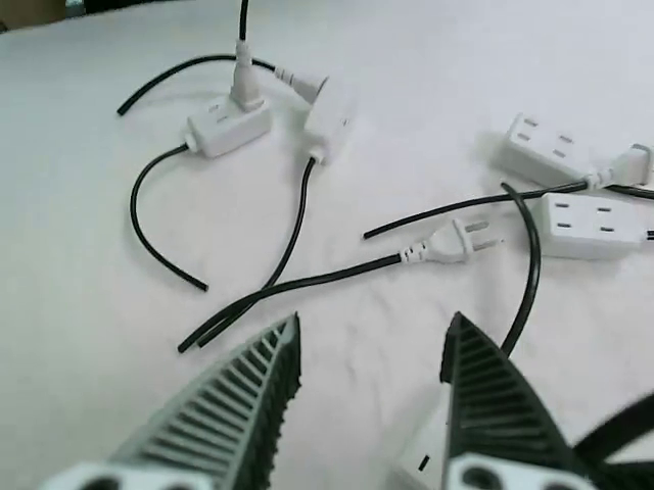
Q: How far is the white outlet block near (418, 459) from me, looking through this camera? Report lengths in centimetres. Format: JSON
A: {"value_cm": 20.7}
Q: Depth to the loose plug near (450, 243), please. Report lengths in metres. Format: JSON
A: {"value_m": 0.248}
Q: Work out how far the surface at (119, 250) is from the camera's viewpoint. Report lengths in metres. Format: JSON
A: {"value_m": 0.273}
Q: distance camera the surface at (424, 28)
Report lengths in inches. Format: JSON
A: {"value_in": 13.7}
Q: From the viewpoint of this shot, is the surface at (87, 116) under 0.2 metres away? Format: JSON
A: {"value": false}
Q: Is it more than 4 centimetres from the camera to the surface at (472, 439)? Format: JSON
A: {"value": true}
